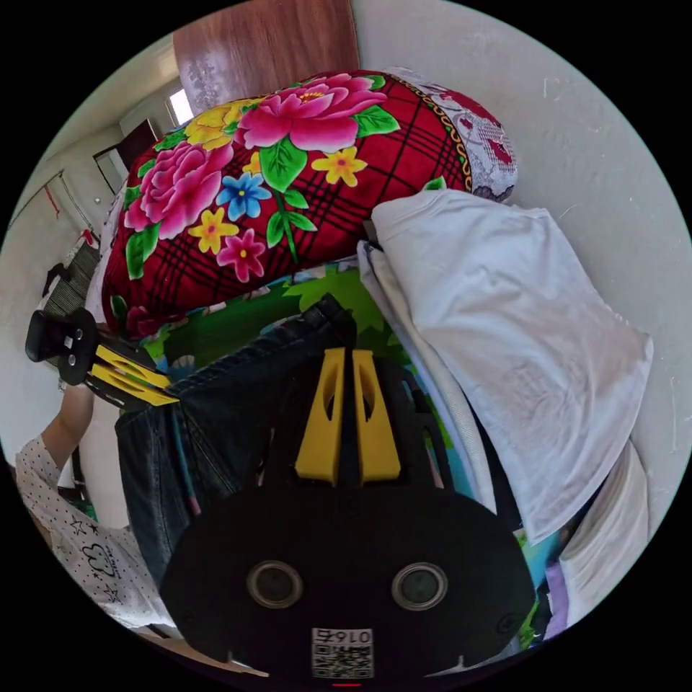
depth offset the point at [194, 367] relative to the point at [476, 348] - 96 mm
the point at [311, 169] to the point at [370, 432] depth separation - 144 mm
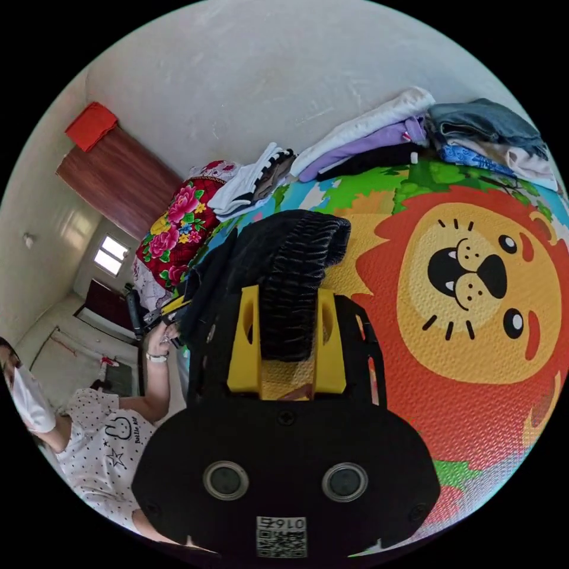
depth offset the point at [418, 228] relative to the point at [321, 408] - 144 mm
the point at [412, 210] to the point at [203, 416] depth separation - 166 mm
